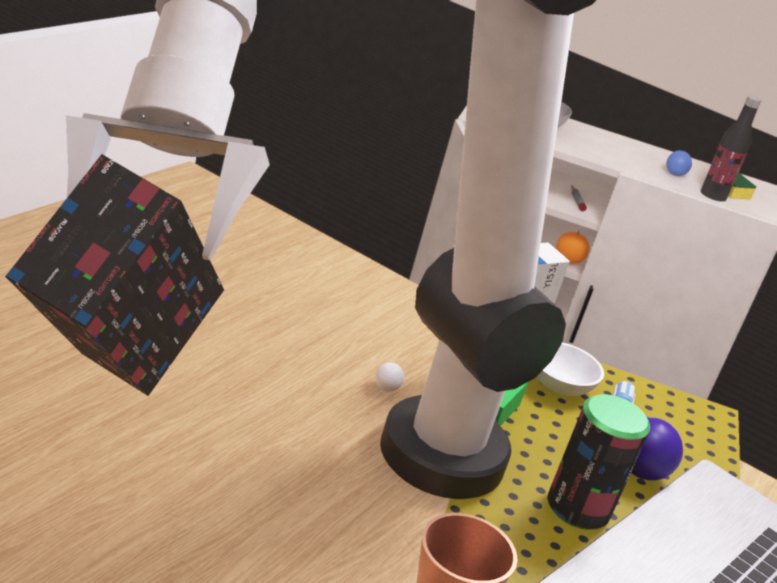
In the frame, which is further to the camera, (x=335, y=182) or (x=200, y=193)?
(x=335, y=182)

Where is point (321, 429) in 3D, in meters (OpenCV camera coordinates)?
(-0.068, 0.140, 1.132)

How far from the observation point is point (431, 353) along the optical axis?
51.44 inches

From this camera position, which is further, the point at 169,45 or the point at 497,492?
the point at 497,492

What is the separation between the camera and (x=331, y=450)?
1.107m

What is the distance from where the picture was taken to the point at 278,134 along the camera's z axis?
12.882 feet

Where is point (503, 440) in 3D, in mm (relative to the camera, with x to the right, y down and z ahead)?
(116, 151, 1128)

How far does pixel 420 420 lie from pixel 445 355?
0.085m

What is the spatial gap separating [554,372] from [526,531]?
11.71 inches

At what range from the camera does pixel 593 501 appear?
1071 millimetres

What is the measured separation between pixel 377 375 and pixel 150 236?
1.728 ft

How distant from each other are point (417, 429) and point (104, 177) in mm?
480

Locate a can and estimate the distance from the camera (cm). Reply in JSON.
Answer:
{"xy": [597, 461], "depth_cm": 105.0}

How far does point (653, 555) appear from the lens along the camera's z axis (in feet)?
3.500

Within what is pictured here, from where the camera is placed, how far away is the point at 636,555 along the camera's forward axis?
41.72 inches

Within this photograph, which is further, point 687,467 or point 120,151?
point 120,151

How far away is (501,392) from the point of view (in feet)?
3.509

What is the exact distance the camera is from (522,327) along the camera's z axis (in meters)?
1.000
